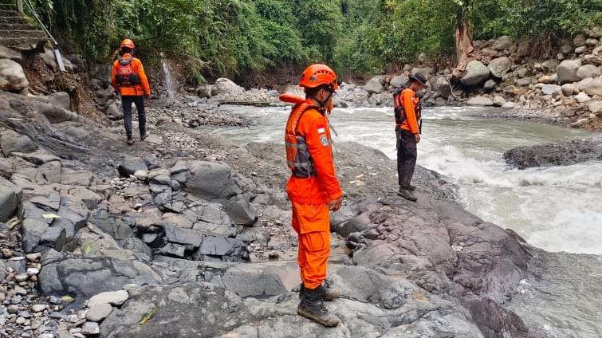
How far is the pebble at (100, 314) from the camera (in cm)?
306.4
